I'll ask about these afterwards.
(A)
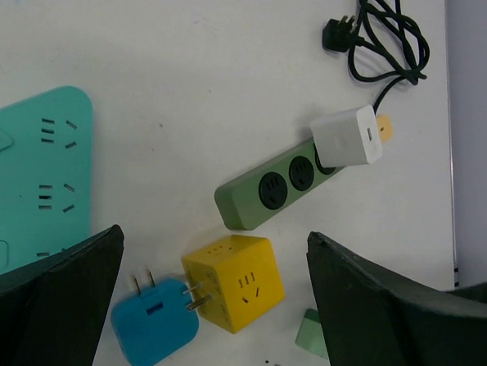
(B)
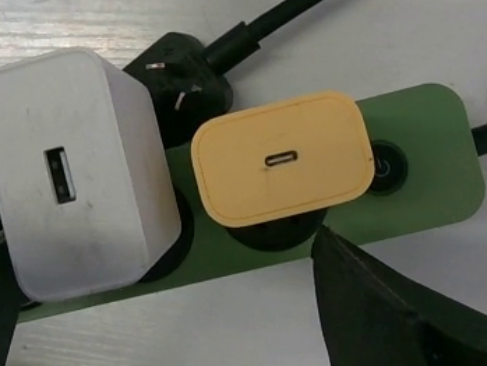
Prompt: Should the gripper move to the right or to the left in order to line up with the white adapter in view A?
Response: right

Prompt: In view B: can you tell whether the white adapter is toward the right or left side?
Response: left

